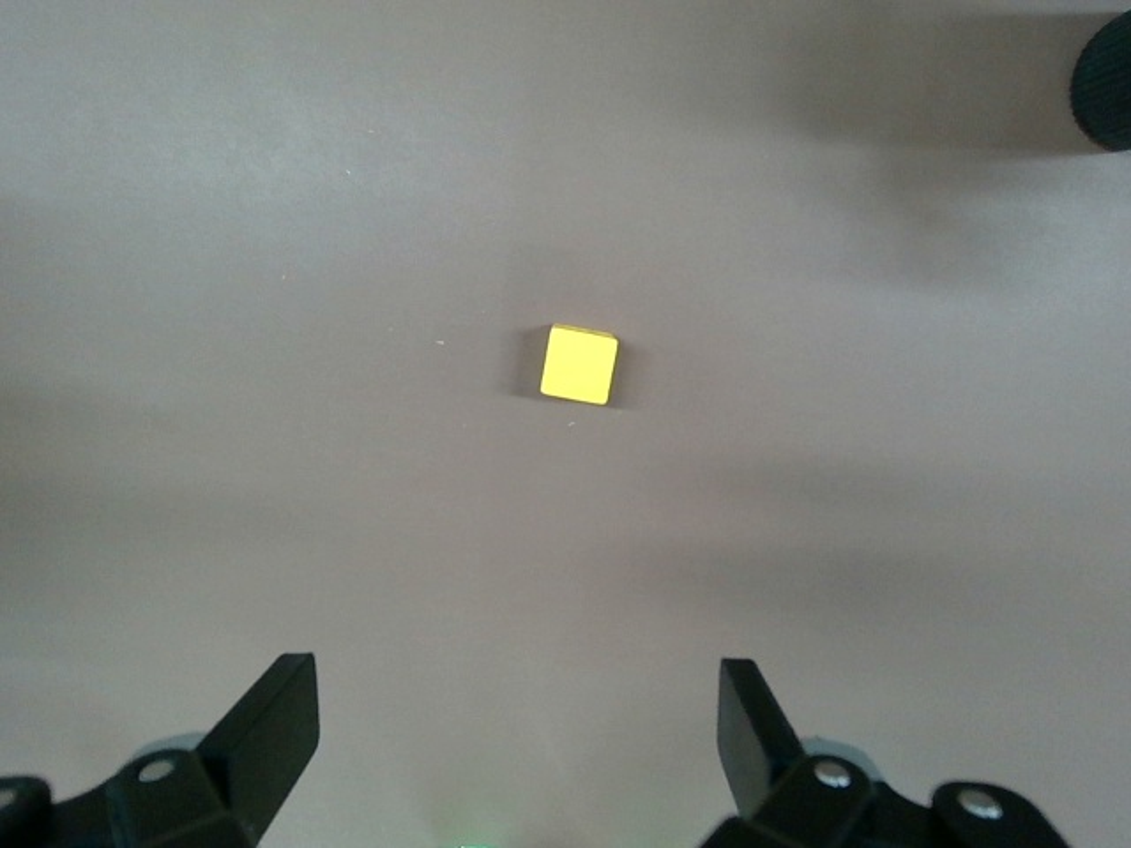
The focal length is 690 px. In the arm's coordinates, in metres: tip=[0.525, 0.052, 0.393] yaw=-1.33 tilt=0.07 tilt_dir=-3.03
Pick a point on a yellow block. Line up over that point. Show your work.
Yellow block: at (578, 354)
Spot straight below the gripper: (555, 411)
Error right in the image ≈ 0.018 m
Error up in the image ≈ 0.050 m
Image right, in the arm's axes = (cos(yaw), sin(yaw)) = (cos(-1.33), sin(-1.33)) = (0.238, -0.971)
Image up, in the arm's axes = (-sin(yaw), cos(yaw)) = (0.971, 0.238)
Move = error right × image right + error up × image up = 0.018 × (0.238, -0.971) + 0.050 × (0.971, 0.238) = (0.053, -0.006) m
Goal = tip + move = (0.525, 0.052) + (0.053, -0.006) = (0.578, 0.046) m
Length of the move = √(0.053² + (-0.006)²) = 0.053 m
Already lined up (within 0.02 m)? 0.053 ≥ 0.02, so no
